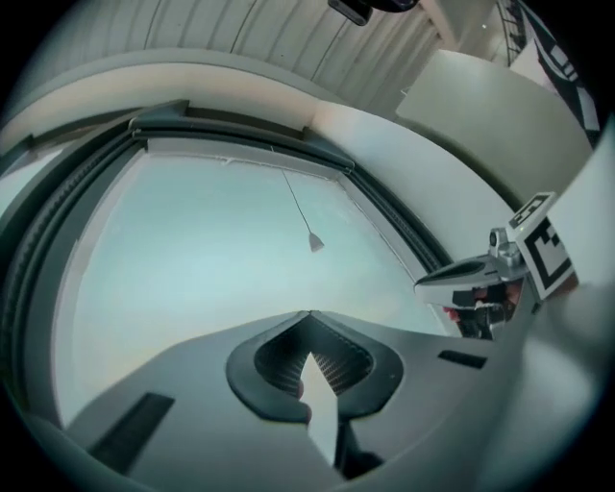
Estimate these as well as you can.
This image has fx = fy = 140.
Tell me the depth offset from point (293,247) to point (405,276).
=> 0.104 metres.
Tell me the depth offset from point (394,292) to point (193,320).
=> -0.182 metres.
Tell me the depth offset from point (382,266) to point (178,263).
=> -0.197 metres.
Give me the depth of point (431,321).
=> 0.297 metres.
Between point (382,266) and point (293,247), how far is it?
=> 0.248 metres.
